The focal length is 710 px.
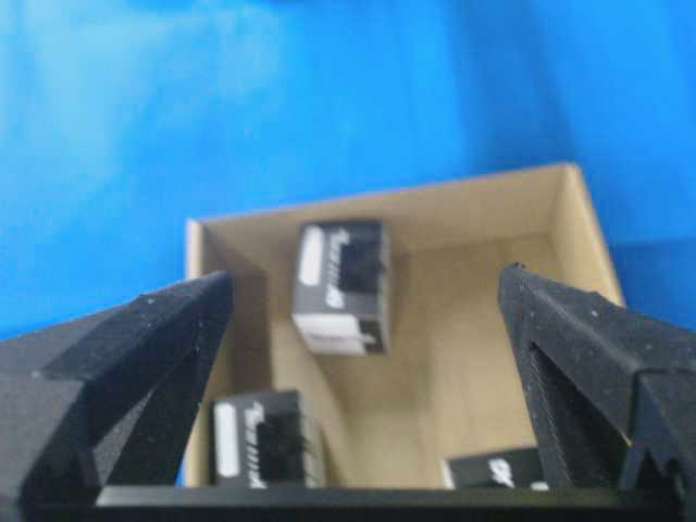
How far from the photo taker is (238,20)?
56.2cm

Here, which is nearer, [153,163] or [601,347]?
[601,347]

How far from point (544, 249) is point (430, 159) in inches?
3.90

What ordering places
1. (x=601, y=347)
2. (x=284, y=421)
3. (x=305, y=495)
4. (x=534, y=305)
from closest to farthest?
(x=305, y=495), (x=601, y=347), (x=534, y=305), (x=284, y=421)

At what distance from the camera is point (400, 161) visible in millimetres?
481

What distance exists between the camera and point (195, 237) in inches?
15.40

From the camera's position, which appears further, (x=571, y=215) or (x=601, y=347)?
(x=571, y=215)

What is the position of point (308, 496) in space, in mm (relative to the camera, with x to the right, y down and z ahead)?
(-4, 24, 75)

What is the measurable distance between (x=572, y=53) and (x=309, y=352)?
11.30 inches

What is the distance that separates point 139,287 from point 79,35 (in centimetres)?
24.7

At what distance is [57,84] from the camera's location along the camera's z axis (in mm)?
554

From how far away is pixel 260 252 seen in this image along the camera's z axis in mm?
436

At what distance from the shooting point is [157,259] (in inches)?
18.48

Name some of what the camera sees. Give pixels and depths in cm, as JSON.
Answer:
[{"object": "black boxes", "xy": [268, 440], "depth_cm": 35.2}]

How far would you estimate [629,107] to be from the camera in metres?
0.48

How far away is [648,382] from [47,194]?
491mm

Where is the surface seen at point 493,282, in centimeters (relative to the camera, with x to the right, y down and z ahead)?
(9.1, 0.7, 43.3)

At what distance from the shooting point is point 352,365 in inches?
16.55
